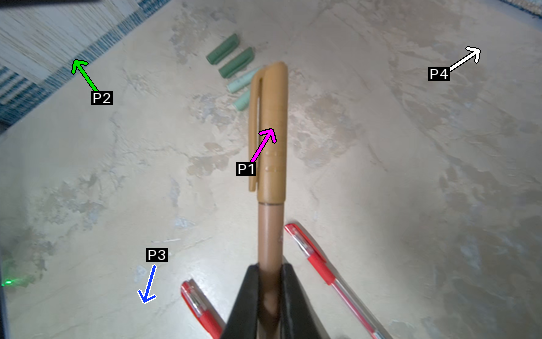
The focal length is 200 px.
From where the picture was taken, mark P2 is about 419 mm away.
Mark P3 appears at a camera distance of 236 mm.
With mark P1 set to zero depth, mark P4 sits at 154 mm.
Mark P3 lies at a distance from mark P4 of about 475 mm.
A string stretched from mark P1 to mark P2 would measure 562 mm.
